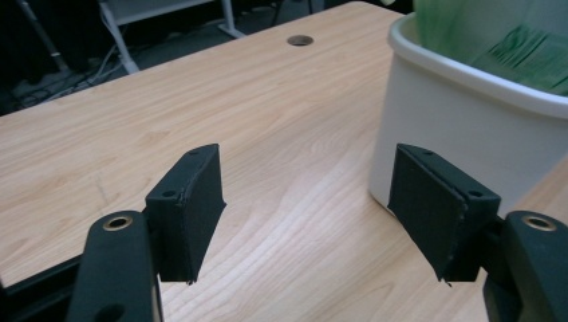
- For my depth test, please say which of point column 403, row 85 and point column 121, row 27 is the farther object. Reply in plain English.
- point column 121, row 27
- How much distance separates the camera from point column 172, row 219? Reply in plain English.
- Point column 172, row 219 sits about 7.3 cm away.
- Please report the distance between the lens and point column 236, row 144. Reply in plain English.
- That's 34.2 cm.
